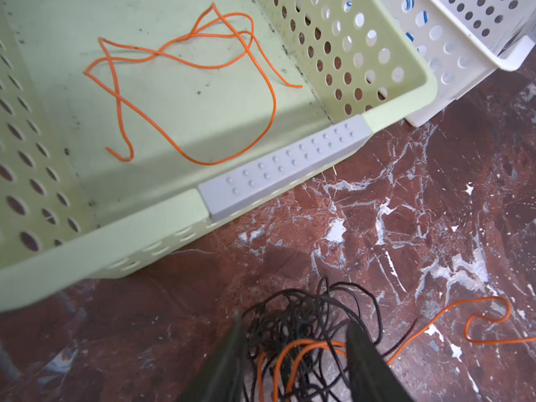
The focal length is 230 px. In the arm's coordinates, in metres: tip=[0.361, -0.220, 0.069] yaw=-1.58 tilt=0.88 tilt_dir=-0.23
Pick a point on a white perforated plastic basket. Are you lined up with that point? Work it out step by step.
White perforated plastic basket: at (75, 214)
Spot straight below the gripper: (271, 324)
Offset right in the picture ≈ -0.110 m
Offset up in the picture ≈ 0.053 m
Picture right, in the arm's axes = (cos(yaw), sin(yaw)) = (cos(-1.58), sin(-1.58)) = (-0.009, -1.000)
Picture up, in the arm's axes = (-sin(yaw), cos(yaw)) = (1.000, -0.009)
Move = offset right × picture right + offset up × picture up = -0.110 × (-0.009, -1.000) + 0.053 × (1.000, -0.009) = (0.054, 0.110) m
Target = tip + move = (0.361, -0.220) + (0.054, 0.110) = (0.415, -0.110) m
Length of the move = √(0.054² + 0.110²) = 0.123 m
Lined up (within 0.02 m)? 0.123 ≥ 0.02, so no
